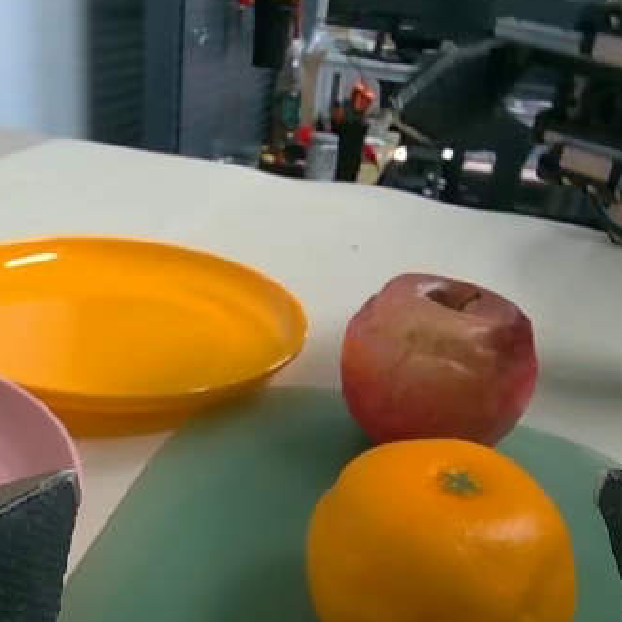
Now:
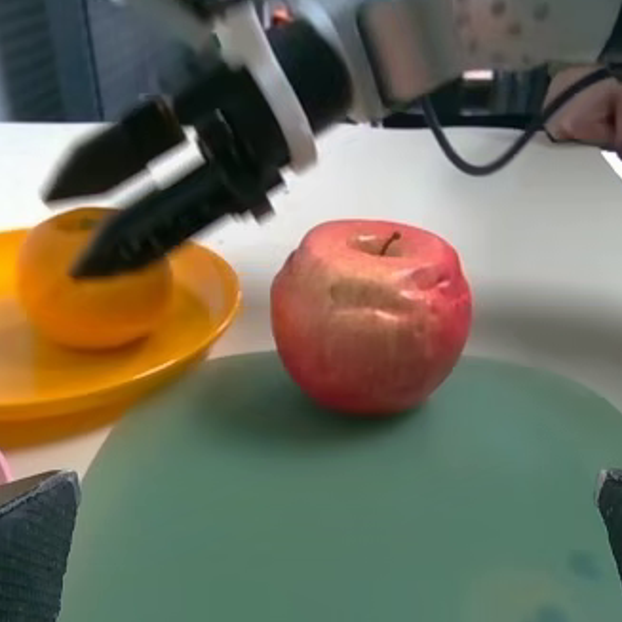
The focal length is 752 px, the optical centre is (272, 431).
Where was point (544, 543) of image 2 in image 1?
[584, 610]
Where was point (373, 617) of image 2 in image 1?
out of view
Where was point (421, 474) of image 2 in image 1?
hidden
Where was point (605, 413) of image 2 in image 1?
out of view
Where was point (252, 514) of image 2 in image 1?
[300, 536]
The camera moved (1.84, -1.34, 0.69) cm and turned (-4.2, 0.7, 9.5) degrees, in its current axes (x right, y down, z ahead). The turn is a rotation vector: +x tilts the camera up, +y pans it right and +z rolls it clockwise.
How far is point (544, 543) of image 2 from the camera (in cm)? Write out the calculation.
Same point in image 1: (584, 610)
Lens distortion: small
Corrected for the turn = (584, 610) rotated by (4.2, -0.7, -9.5) degrees = (590, 500)
Disparity in x = 590 - 544 = 46 px
Pixels from centre = 590 - 272 = 318 px
Depth = (focal length * move right - pixels from centre * move ahead) / disparity = (752 * 1.84 - 318 * 0.69) / 46 = (1383.68 - 219.42) / 46 = 1164.26 / 46 = 25.3 cm
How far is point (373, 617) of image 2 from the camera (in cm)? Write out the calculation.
Same point in image 1: out of view, so can't triangulate
Depth by eye: about 22.7 cm
